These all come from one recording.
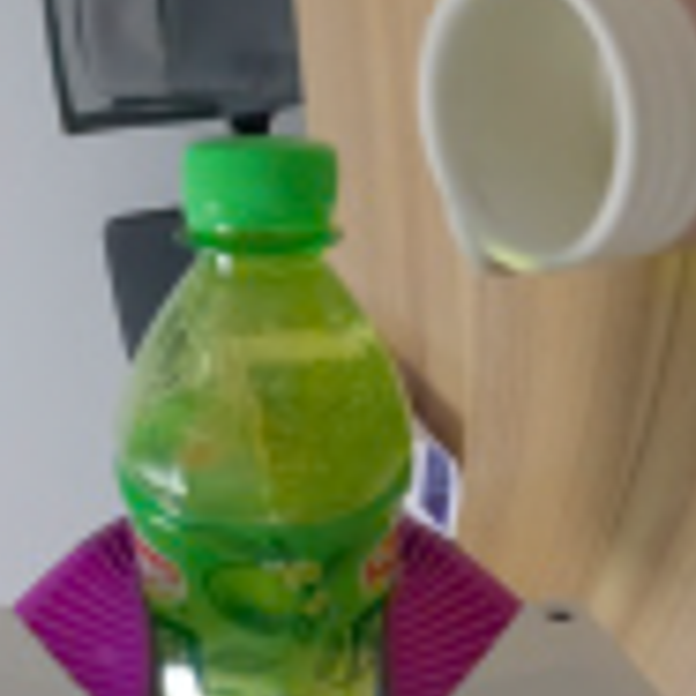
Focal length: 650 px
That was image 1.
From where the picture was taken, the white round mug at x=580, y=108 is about 18 centimetres away.
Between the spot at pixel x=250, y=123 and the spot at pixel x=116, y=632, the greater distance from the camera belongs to the spot at pixel x=250, y=123.
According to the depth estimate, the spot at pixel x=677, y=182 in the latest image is 12 centimetres from the camera.
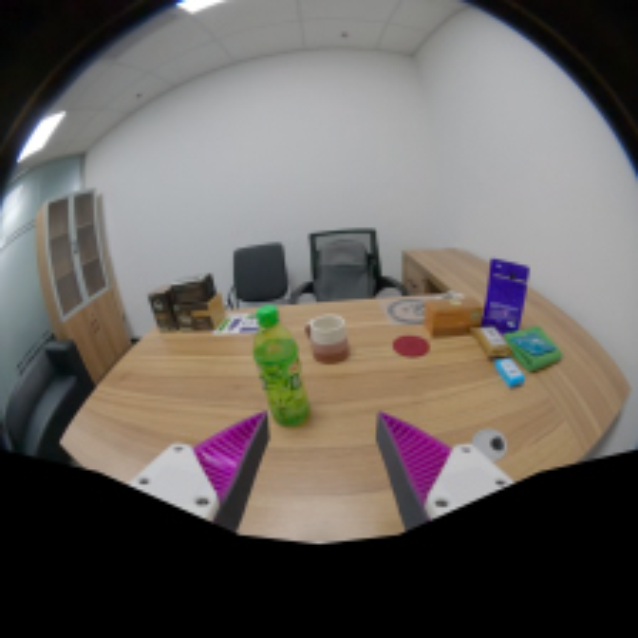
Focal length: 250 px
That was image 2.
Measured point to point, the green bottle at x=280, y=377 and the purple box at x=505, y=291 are 58 centimetres apart.
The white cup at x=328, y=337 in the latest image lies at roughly 51 centimetres from the camera.
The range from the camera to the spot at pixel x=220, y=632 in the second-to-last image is 10 centimetres.
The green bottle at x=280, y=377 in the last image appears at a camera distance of 34 centimetres.
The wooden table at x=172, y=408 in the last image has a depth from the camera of 43 centimetres.
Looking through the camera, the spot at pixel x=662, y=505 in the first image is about 23 centimetres away.
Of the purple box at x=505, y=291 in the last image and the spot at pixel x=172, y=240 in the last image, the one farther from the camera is the spot at pixel x=172, y=240 in the last image.
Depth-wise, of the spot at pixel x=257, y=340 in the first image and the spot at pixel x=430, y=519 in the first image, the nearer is the spot at pixel x=257, y=340 in the first image.
